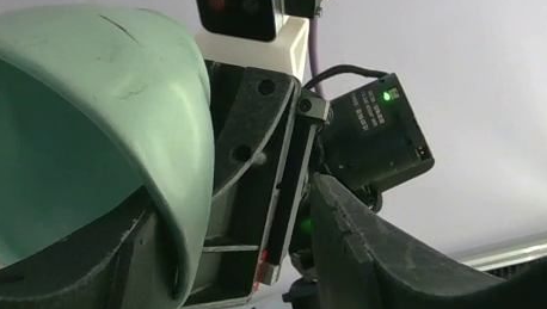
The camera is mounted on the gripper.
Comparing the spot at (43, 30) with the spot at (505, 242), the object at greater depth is the spot at (505, 242).
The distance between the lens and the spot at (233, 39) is 25 centimeters.
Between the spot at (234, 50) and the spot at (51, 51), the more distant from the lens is the spot at (234, 50).
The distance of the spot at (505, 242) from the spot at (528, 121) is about 25 centimeters.
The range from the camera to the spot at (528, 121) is 85 centimeters.
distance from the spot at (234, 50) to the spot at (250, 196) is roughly 7 centimeters
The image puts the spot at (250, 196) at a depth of 23 centimeters.
